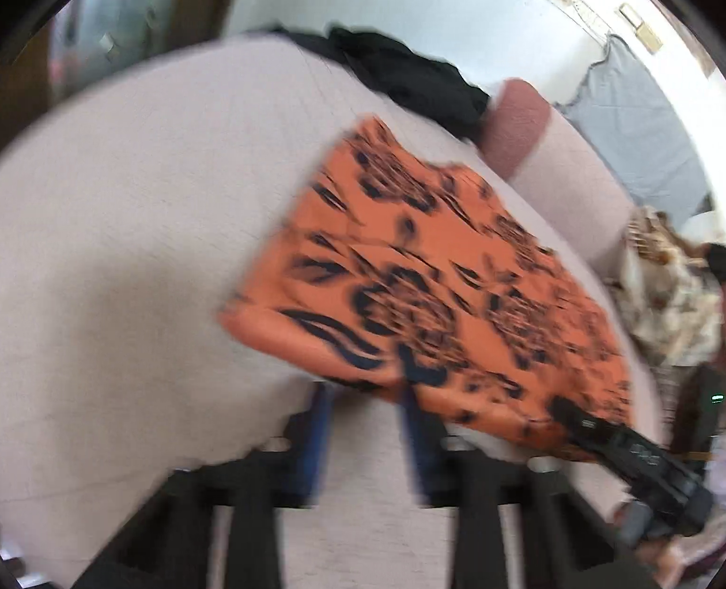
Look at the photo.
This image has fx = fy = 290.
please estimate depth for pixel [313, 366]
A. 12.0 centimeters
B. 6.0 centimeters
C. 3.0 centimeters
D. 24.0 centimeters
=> A.
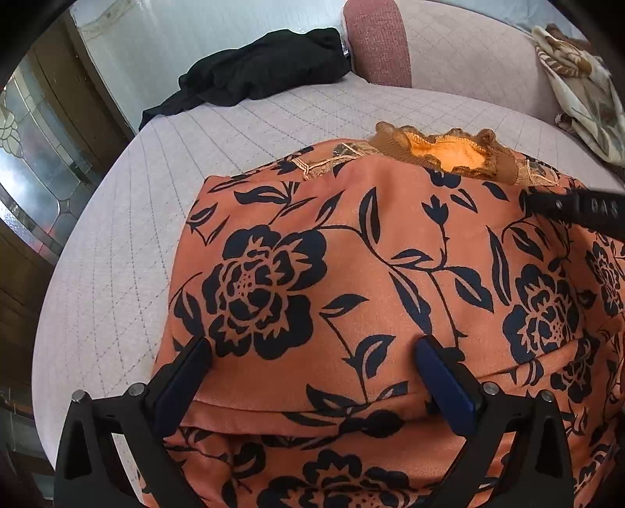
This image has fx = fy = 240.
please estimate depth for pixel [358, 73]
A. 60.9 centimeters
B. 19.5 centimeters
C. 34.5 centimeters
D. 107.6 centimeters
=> C.
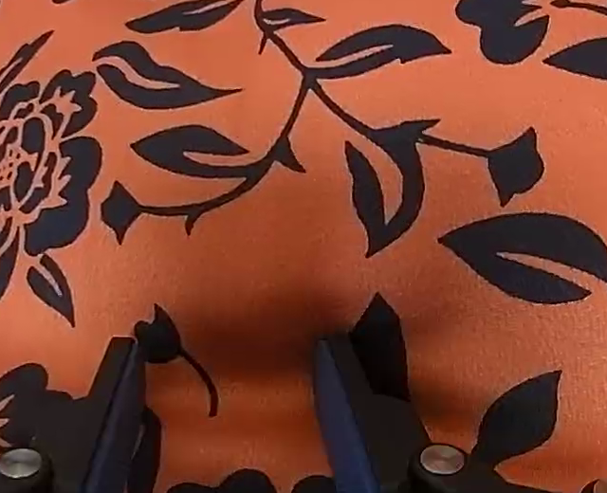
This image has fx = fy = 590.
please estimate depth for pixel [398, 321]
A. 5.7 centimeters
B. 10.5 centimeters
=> B.
